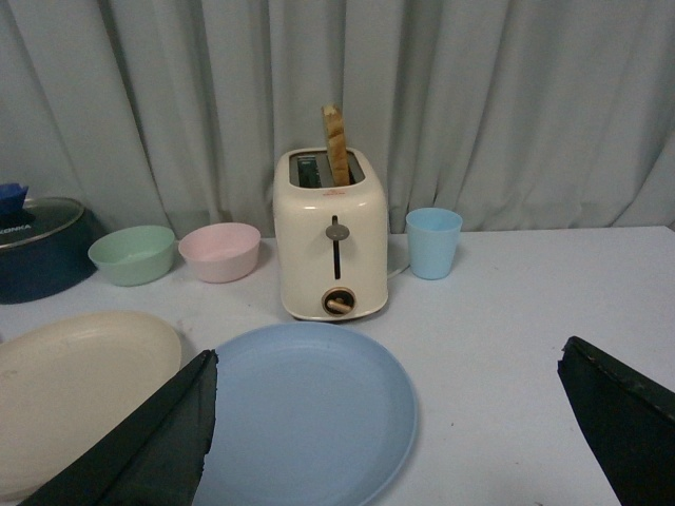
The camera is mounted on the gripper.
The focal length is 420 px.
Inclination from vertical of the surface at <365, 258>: 2°
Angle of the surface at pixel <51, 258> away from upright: 6°
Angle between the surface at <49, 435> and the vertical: 89°
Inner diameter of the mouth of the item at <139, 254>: 0.100 m
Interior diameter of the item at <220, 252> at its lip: 0.103 m
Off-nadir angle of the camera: 60°
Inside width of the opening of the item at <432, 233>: 0.075 m
